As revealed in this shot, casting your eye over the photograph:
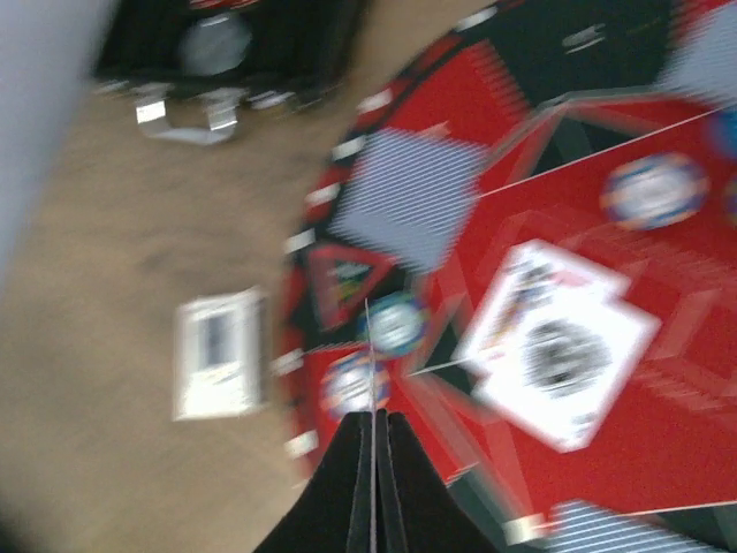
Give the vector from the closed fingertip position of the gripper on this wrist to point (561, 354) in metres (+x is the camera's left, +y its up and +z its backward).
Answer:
(-0.114, -0.012, -0.170)

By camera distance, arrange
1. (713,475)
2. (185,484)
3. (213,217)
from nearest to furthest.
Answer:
(713,475) → (185,484) → (213,217)

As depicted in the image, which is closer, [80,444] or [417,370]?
[417,370]

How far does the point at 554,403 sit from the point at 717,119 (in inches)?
7.52

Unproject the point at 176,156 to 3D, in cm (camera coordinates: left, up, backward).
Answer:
(18.3, 11.6, -43.3)

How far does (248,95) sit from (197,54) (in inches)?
4.33

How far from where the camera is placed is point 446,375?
0.956ft

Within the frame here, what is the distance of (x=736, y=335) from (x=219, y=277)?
355 millimetres

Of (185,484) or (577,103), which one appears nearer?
(577,103)

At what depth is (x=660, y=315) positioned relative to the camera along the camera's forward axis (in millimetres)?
251

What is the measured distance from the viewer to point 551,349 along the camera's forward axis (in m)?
0.268

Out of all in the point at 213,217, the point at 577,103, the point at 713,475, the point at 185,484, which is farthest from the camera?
the point at 213,217

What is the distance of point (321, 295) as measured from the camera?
13.27 inches

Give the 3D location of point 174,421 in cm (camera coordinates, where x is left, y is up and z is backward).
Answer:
(16.0, -12.1, -37.3)

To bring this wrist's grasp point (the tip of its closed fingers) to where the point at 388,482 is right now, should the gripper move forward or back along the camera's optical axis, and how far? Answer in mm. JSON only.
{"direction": "back", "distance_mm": 27}

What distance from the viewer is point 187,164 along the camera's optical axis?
16.73 inches

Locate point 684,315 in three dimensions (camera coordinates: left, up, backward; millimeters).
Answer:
(-177, -21, -247)

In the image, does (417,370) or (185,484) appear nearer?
(417,370)

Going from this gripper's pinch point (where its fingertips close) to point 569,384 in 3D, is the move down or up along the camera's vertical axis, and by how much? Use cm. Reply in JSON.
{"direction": "down", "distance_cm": 2.8}

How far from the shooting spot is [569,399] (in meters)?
0.259

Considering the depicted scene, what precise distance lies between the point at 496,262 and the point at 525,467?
0.125m

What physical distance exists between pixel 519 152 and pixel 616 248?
88 mm

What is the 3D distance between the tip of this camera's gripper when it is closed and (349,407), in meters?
0.218

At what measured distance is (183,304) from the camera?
392mm

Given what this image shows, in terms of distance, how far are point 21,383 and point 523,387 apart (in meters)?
0.489

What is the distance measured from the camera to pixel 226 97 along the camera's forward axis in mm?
378

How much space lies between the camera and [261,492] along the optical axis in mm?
329
